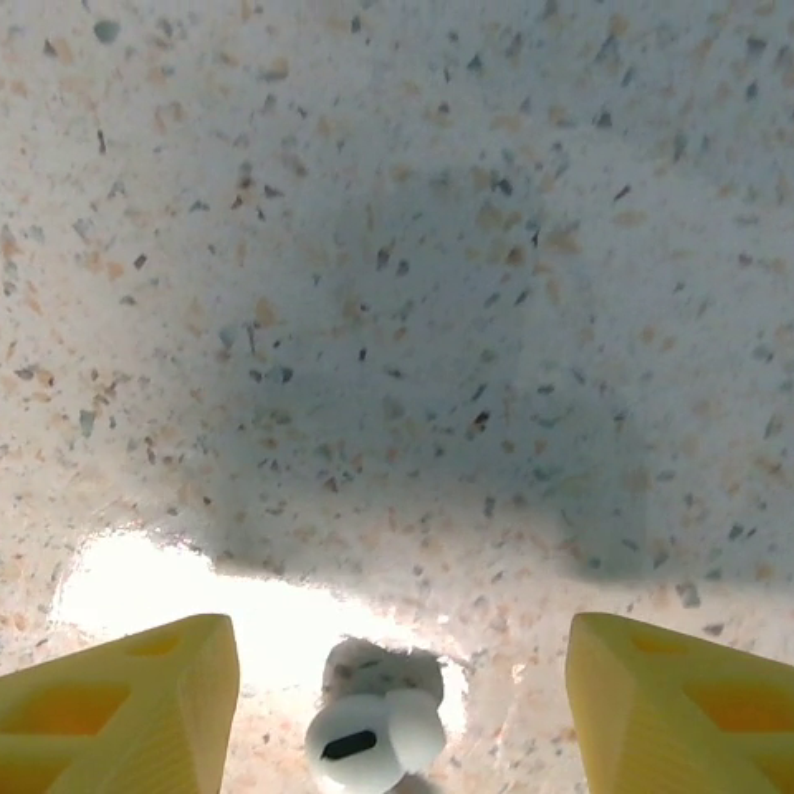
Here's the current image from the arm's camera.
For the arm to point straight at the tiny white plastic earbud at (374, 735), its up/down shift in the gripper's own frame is 20 millimetres down.
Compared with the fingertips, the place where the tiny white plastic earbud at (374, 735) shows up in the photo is lower.
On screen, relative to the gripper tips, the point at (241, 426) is higher.
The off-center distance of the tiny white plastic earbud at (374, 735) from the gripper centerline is 4 millimetres left.
